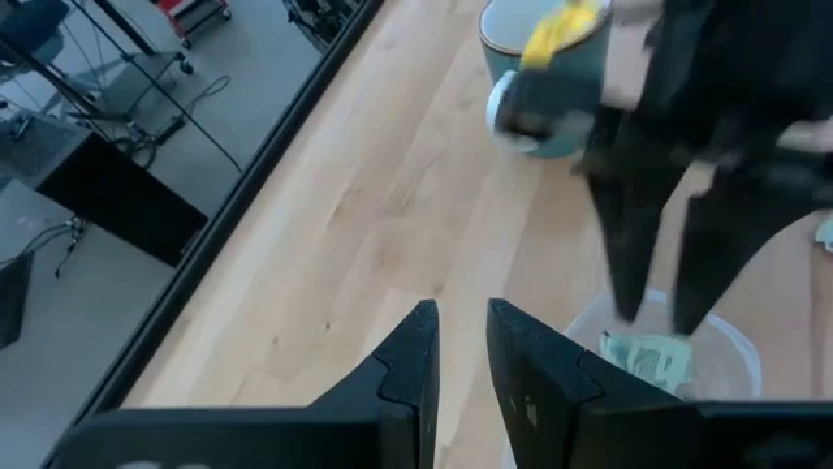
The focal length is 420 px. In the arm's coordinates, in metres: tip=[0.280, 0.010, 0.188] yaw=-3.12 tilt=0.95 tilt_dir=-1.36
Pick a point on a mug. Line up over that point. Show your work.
Mug: at (570, 59)
Going straight down, the gripper lands at: (514, 432)
Offset right in the picture ~ 0.072 m
Offset up in the picture ~ 0.214 m
Picture right, in the arm's axes = (cos(yaw), sin(yaw)) = (cos(-3.12), sin(-3.12)) = (-1.000, -0.022)
Picture up, in the arm's axes = (-sin(yaw), cos(yaw)) = (0.022, -1.000)
Move = offset right * picture right + offset up * picture up = 0.072 * (-1.000, -0.022) + 0.214 * (0.022, -1.000) = (-0.067, -0.216) m
New position = tip + move = (0.280, 0.010) + (-0.067, -0.216) = (0.213, -0.206) m
Length of the move = sqrt((-0.067)**2 + (-0.216)**2) = 0.226 m
Lined up to begin with (within 0.02 m)? 0.226 >= 0.02, so no
